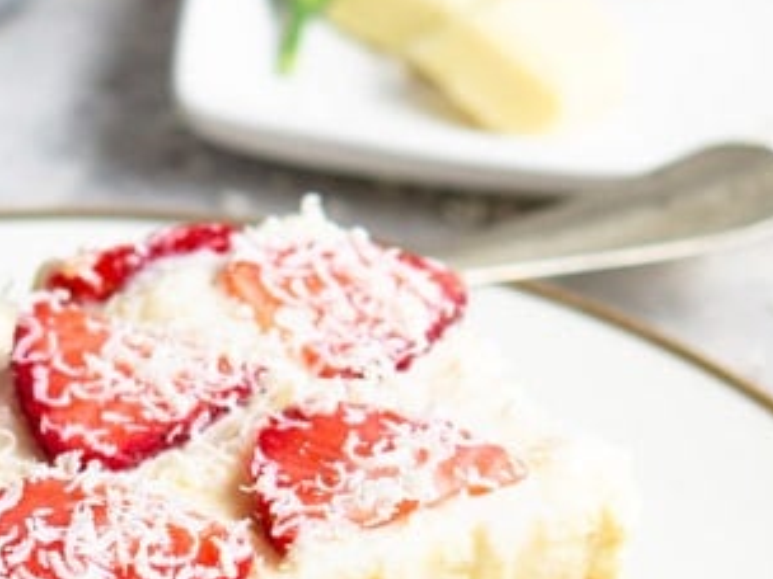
[request] Which object, the slice of strawberry tiramisu at 158,567 or the silver fork at 486,257, has more distance to the camera?
[reply] the silver fork
[request] How far does the white chocolate chunk at 527,54 lie from the point of view of this shot? Report lengths in inches. No need to be exact.
[reply] 27 inches
